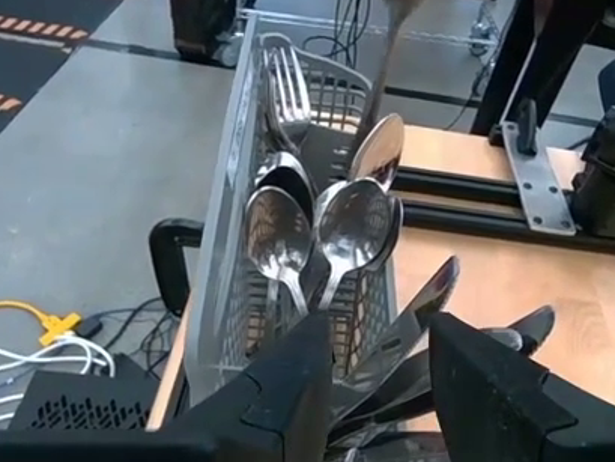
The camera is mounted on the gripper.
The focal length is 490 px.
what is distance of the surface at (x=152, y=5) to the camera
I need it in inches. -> 102.9 inches from the camera.
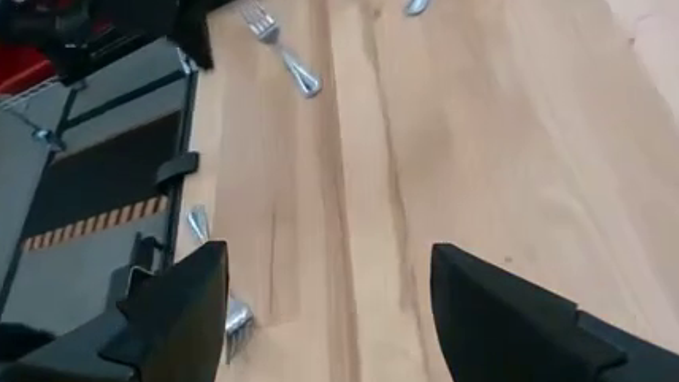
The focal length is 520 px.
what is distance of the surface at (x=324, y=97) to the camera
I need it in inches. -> 20.0 inches from the camera.
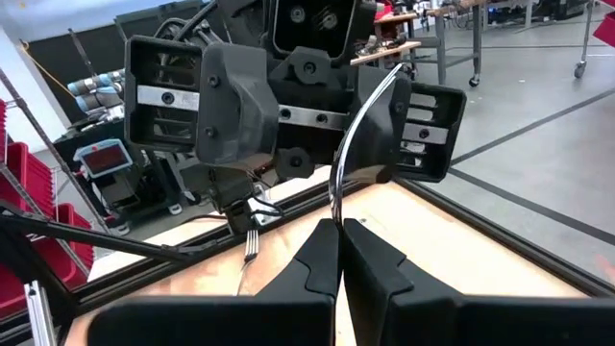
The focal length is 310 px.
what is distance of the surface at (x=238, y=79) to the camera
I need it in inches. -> 5.3 inches from the camera.
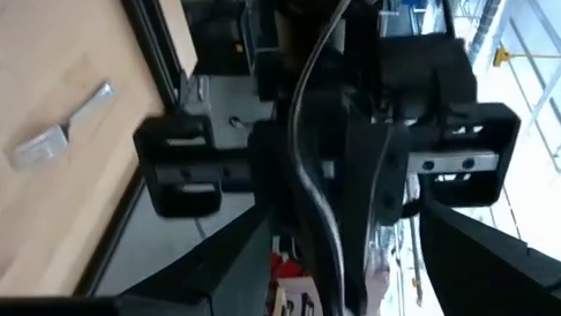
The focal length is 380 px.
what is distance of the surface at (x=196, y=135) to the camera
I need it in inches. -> 7.2 inches from the camera.
